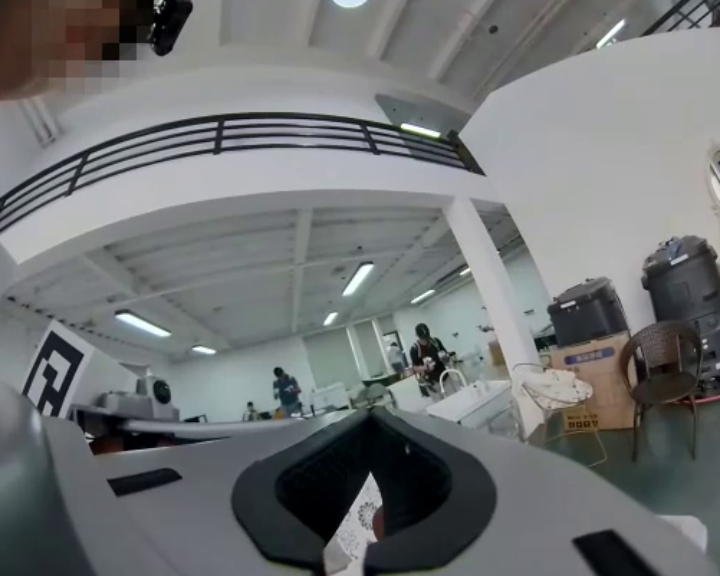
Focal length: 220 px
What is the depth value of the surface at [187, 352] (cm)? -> About 418 cm
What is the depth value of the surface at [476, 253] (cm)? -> About 181 cm
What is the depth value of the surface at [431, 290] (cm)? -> About 470 cm
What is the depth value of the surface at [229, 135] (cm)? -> About 155 cm
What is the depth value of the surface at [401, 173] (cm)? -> About 175 cm
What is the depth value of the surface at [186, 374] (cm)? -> About 402 cm
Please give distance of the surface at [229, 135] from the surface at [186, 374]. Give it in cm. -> About 500 cm
